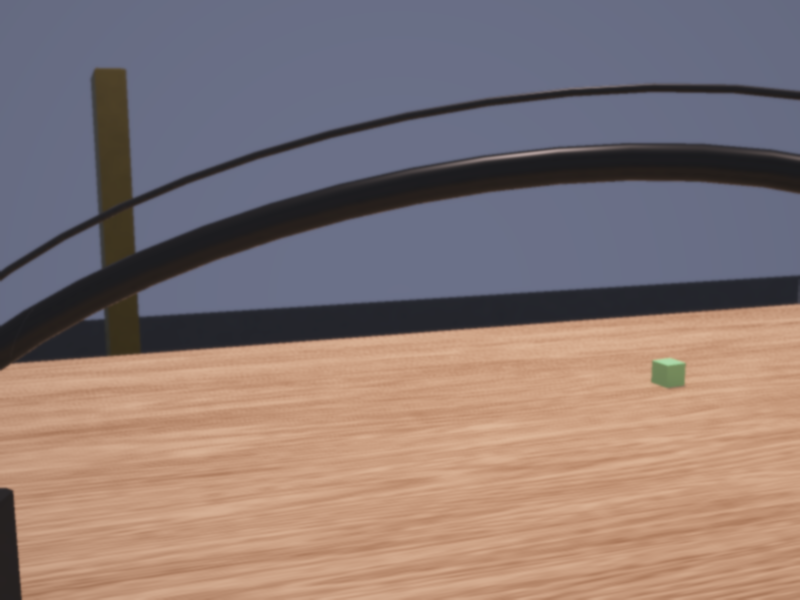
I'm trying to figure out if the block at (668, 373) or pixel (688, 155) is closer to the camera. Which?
pixel (688, 155)
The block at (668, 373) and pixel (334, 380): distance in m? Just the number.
0.254
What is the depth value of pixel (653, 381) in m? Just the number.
0.712
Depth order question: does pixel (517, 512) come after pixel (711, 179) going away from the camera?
Yes.
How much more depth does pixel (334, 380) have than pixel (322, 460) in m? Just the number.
0.177
